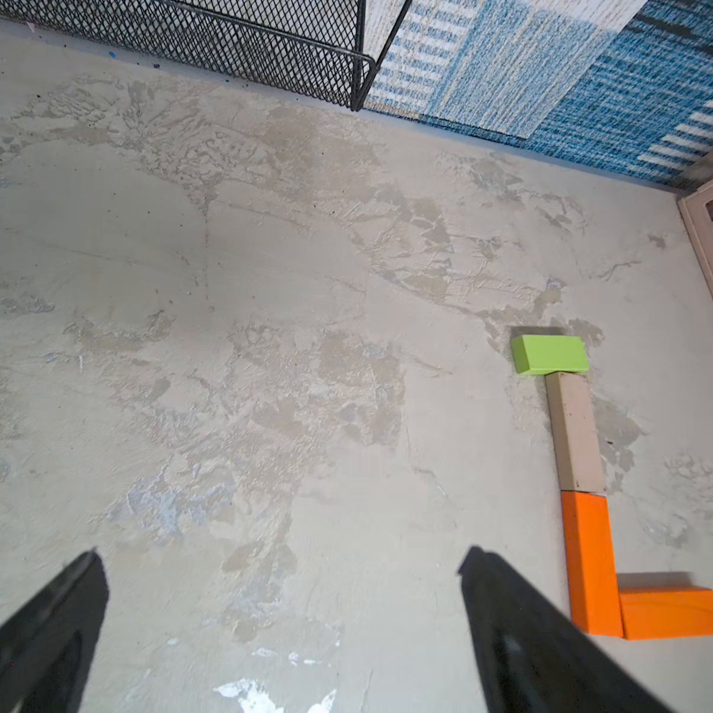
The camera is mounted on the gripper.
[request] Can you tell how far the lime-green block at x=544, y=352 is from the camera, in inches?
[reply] About 13.3 in
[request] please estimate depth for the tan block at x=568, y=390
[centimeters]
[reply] About 33.4 cm
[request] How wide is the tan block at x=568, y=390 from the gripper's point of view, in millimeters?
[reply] About 35 mm
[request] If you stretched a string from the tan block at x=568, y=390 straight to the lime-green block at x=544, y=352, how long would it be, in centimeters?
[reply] About 3.4 cm
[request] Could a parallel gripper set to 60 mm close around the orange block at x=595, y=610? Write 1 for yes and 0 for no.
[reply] 1
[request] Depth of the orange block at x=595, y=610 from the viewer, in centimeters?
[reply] About 28.6 cm
